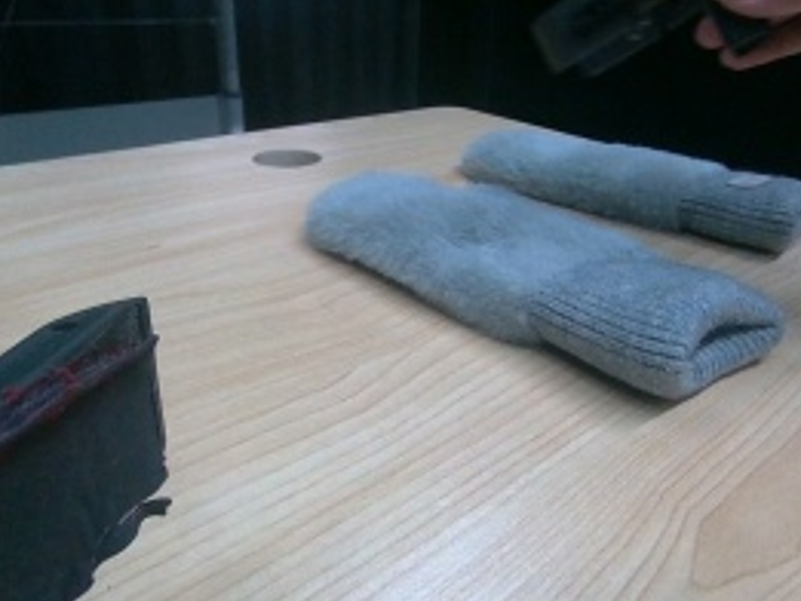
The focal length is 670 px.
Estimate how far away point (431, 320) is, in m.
0.279
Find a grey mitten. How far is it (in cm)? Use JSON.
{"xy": [538, 277], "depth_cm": 26.1}
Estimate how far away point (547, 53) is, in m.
0.281
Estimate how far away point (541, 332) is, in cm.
25.2
